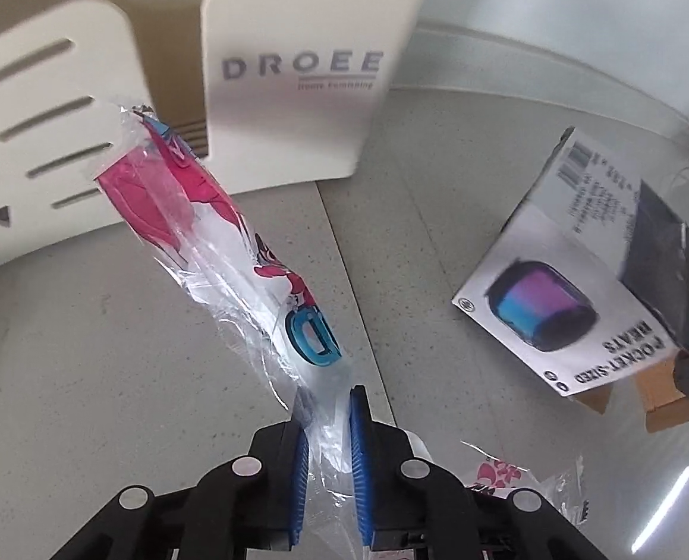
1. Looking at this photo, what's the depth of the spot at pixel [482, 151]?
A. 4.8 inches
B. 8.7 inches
B
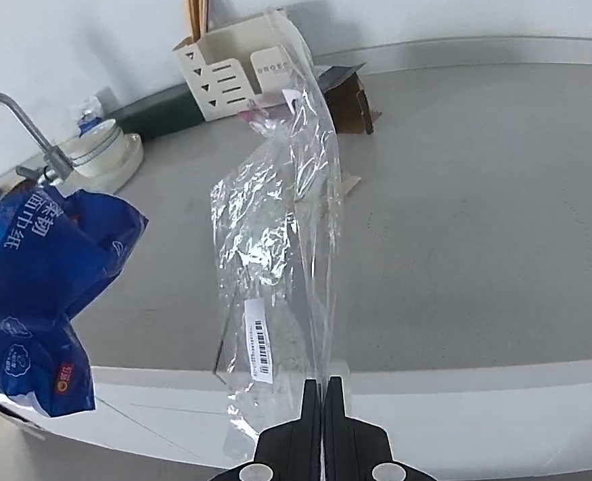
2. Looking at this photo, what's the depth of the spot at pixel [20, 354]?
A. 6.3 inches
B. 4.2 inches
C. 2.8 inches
A
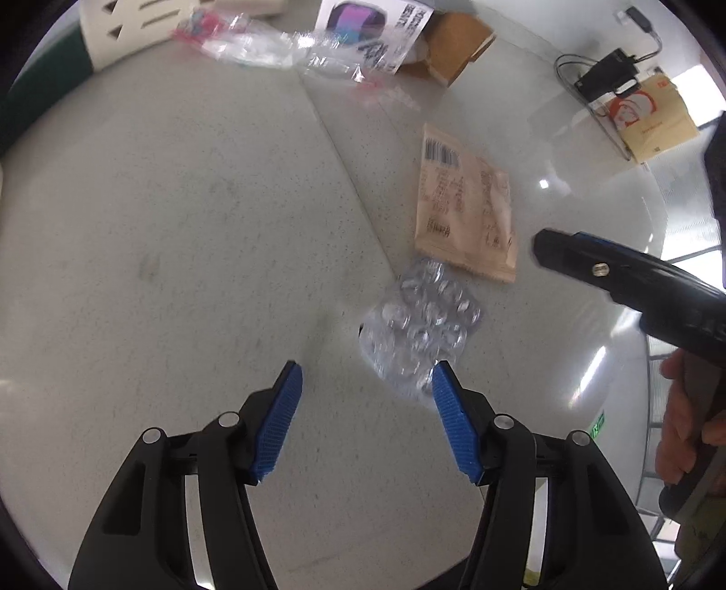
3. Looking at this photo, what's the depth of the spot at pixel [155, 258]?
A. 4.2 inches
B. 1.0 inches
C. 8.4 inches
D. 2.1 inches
A
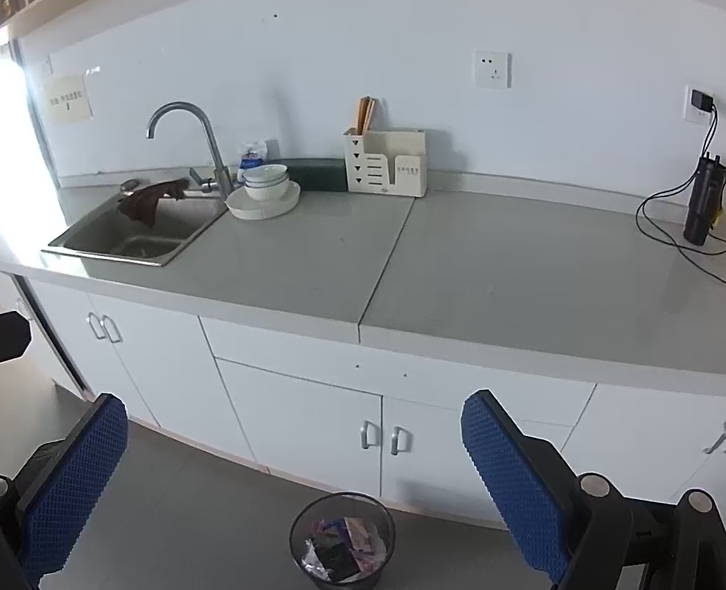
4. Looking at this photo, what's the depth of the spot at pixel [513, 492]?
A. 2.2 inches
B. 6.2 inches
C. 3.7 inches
C
